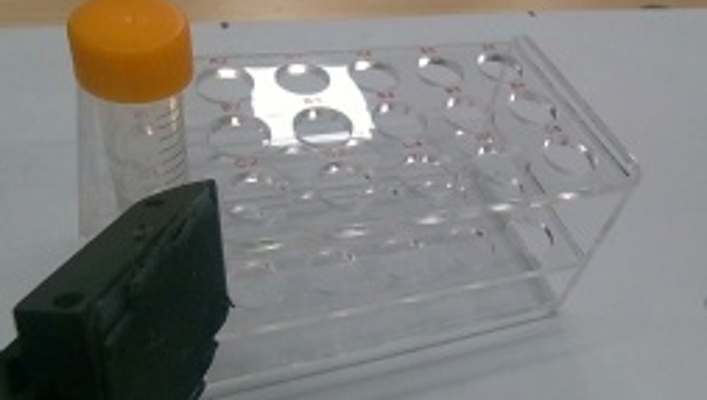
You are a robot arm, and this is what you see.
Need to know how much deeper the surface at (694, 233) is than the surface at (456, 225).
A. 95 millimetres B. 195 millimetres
A
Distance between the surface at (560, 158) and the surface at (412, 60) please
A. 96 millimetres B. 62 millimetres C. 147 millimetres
B
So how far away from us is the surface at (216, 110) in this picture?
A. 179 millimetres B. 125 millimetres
A
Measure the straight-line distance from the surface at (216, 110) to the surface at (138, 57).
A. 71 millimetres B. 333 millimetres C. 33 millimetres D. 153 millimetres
A
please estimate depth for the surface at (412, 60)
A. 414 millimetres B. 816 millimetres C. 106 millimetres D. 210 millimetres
D
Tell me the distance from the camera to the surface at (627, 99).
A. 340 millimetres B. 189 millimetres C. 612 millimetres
A
